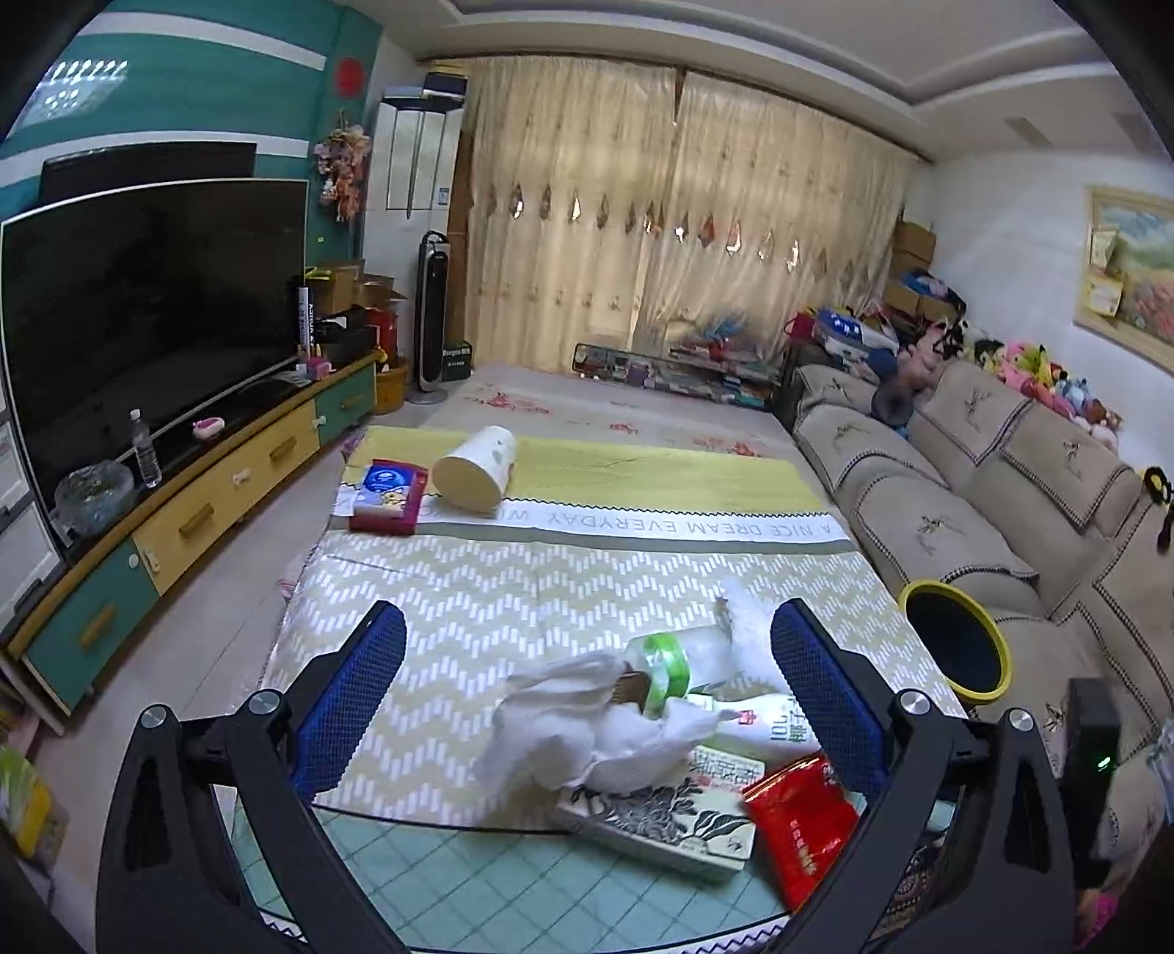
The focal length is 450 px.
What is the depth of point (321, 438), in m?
1.660
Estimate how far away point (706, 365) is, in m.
2.644
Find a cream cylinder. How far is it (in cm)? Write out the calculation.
Location: (478, 470)
Edges: (461, 510), (483, 427)
Apparent size = √((483 − 461)² + (510 − 427)²) = 86 px
Actual size ≈ 9.0 cm
Depth = focal length × actual size / apparent size = 450 × 9.0 / 86 = 47.1 cm
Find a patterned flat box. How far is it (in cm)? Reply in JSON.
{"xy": [660, 821], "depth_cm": 18.9}
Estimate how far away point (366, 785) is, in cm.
20.1
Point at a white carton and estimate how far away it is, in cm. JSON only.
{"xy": [763, 722], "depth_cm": 24.2}
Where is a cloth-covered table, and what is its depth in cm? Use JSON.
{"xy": [513, 587], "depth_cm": 37.3}
